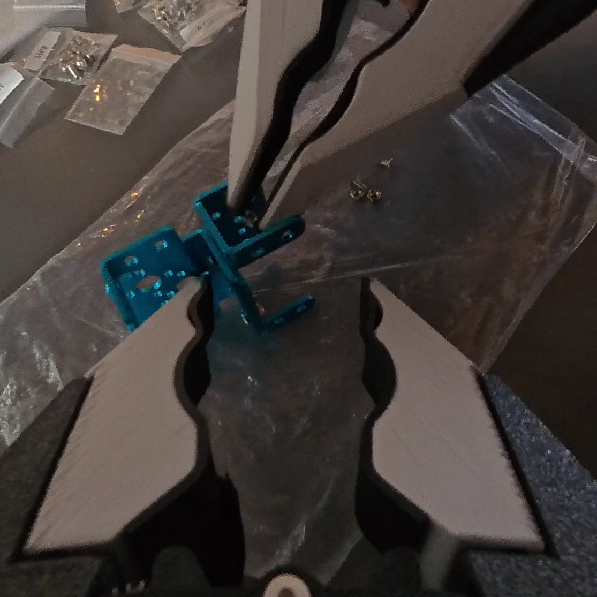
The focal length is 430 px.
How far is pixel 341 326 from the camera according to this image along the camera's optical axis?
17.2cm

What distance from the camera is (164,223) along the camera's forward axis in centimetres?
20.2

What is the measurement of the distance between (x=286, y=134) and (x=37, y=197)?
0.153m

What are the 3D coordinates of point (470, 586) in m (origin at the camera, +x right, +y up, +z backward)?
(0.025, -0.041, -0.059)

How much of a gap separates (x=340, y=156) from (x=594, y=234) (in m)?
0.127

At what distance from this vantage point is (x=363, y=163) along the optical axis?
0.120 meters

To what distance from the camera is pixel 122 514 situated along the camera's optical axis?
6.3 centimetres

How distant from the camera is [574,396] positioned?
0.153 metres

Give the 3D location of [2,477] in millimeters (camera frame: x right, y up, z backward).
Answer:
(-48, -29, -68)

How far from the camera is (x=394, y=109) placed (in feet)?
0.361

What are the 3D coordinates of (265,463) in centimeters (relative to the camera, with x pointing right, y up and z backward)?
(-1.2, -6.0, -15.3)

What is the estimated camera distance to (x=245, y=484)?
150 mm

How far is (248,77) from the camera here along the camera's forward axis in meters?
0.118

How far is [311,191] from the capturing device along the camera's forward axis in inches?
4.87

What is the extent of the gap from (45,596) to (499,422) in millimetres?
77

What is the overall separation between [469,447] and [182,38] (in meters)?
0.262
